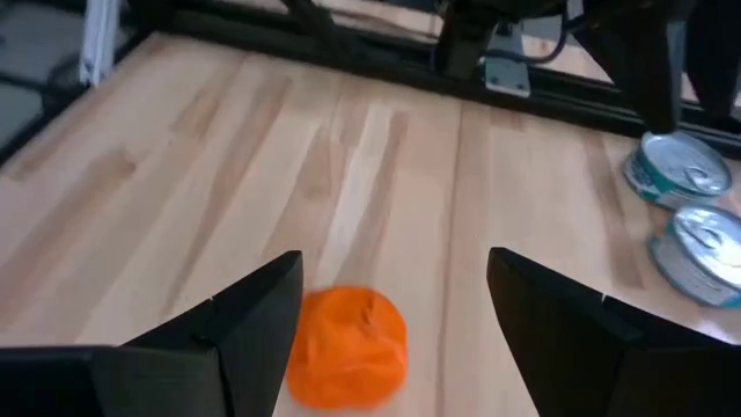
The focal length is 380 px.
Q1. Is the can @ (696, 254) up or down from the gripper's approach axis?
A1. It's down in the gripper's frame.

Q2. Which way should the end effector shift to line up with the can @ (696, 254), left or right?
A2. Going by the photo, right.

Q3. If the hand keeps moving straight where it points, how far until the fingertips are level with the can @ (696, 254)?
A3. 16.9 centimetres in the pointing direction.

